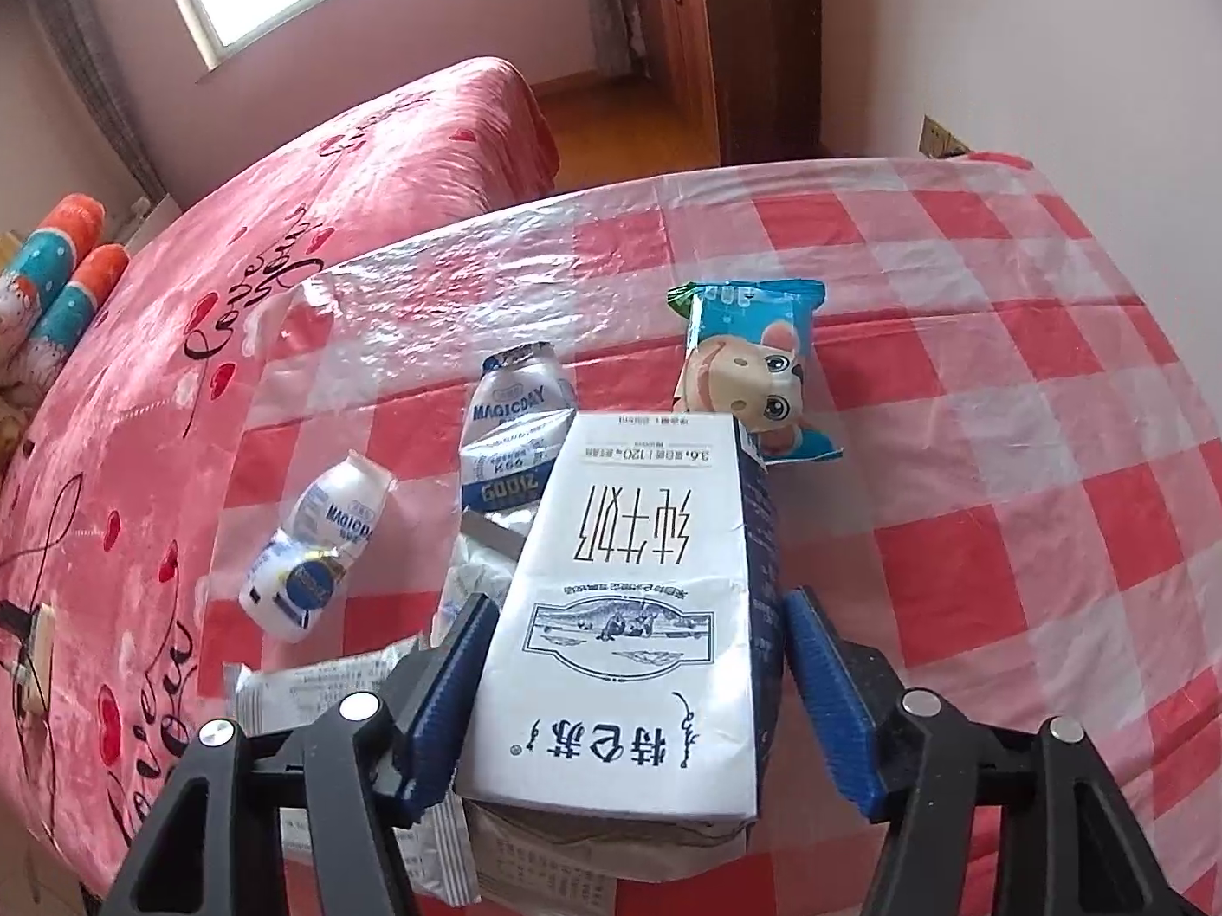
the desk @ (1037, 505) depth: 18.0 cm
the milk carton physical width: 5.9 cm
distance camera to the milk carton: 9.8 cm
